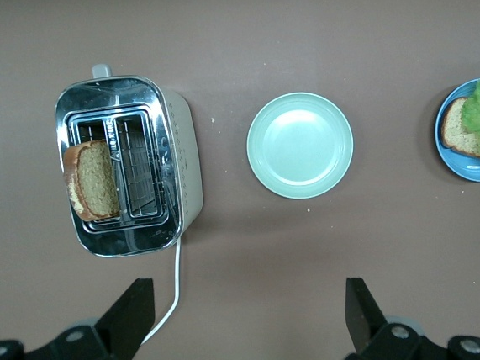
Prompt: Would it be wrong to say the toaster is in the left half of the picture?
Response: No.

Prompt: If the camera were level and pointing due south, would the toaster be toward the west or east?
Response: East.

